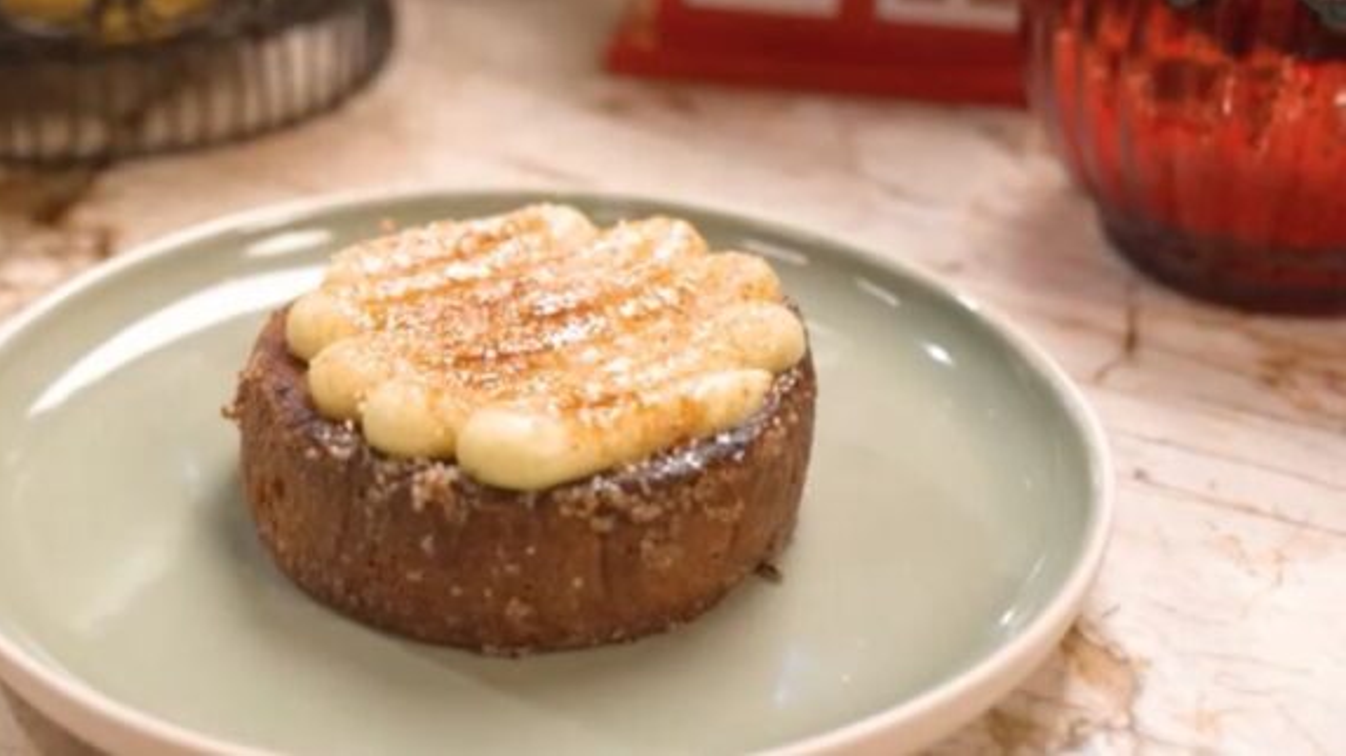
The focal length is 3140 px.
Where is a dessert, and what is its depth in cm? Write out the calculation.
Position in the image: (527, 430)
Opposite edges: (245, 454), (813, 402)
Size in the image = √((813 − 245)² + (454 − 402)²) = 570 px
Real size ≈ 10.5 cm
Distance = focal length × real size ÷ size in the image = 3140 × 10.5 ÷ 570 = 57.8 cm
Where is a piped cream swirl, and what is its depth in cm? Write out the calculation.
Position in the image: (541, 341)
Opposite edges: (292, 346), (804, 336)
Size in the image = √((804 − 292)² + (346 − 336)²) = 512 px
Real size ≈ 9.6 cm
Distance = focal length × real size ÷ size in the image = 3140 × 9.6 ÷ 512 = 58.9 cm
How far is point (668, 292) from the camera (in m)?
0.608
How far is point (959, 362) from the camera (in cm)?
64.9
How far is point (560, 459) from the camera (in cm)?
55.5
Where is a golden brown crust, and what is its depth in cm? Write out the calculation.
Position in the image: (513, 538)
Opposite edges: (250, 505), (790, 534)
Size in the image = √((790 − 250)² + (534 − 505)²) = 541 px
Real size ≈ 9.8 cm
Distance = focal length × real size ÷ size in the image = 3140 × 9.8 ÷ 541 = 56.9 cm
